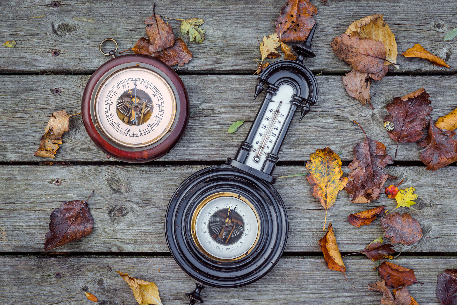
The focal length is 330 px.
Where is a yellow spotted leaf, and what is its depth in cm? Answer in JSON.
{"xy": [325, 177], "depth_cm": 55.8}
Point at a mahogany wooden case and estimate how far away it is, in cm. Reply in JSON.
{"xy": [154, 146], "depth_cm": 51.2}
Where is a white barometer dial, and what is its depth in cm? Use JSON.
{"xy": [135, 107], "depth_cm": 50.0}
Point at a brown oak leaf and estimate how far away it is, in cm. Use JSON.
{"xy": [367, 171], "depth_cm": 55.9}
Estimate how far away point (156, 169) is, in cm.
56.3
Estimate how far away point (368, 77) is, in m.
0.56
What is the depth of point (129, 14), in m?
0.56
